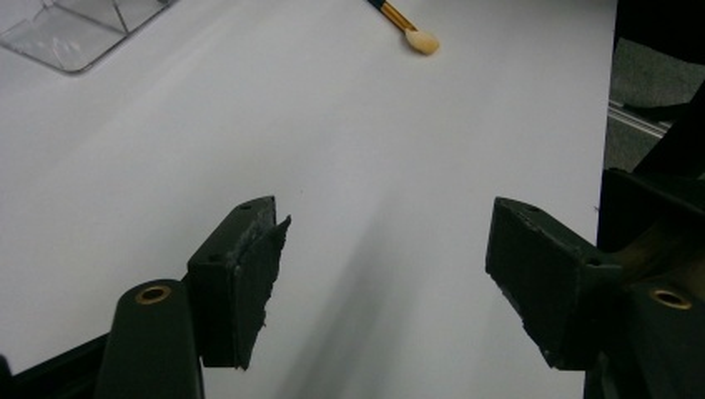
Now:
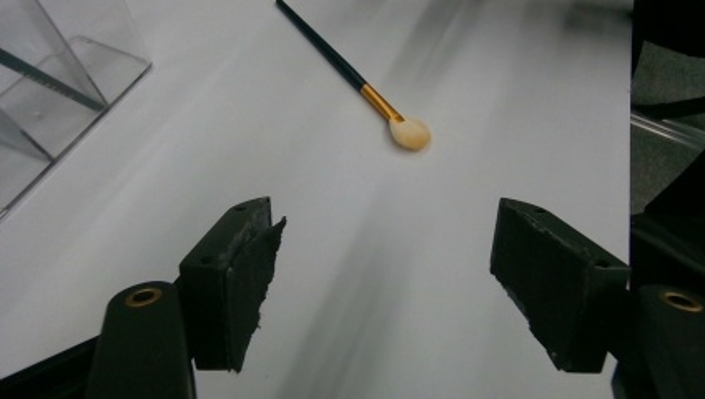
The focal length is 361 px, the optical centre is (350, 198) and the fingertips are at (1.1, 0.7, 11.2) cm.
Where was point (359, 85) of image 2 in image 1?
[379, 4]
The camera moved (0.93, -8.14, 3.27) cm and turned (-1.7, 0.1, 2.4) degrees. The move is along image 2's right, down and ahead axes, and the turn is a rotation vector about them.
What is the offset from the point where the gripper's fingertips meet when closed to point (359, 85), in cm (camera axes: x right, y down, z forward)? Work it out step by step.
Same point in image 1: (379, 4)
Lens distortion: small
Without the rotation = (379, 4) rotated by (1.7, -0.1, -2.4) degrees = (370, -11)
Shift in y = -11 - 85 = -96 px
Pixels from centre = -11 - 198 = -209 px
Depth = (focal length · move down - pixels from centre · move ahead) / shift = (361 · (-8.14) - (-209) · 3.27) / (-96) = (-2938.54 - (-683.43)) / (-96) = -2255.11 / (-96) = 23.5 cm
Right of the camera = (x - centre x) · depth / focal length = (359 - 350) · 23.5 / 361 = 0.6 cm
Down from the camera = (y - centre y) · depth / focal length = (85 - 198) · 23.5 / 361 = -7.4 cm
From the fingertips = (right, down, depth) - fingertips = (0.6, -7.4, 23.5) - (1.1, 0.7, 11.2) = (-0.5, -8.1, 12.3) cm
Between the fingers? no
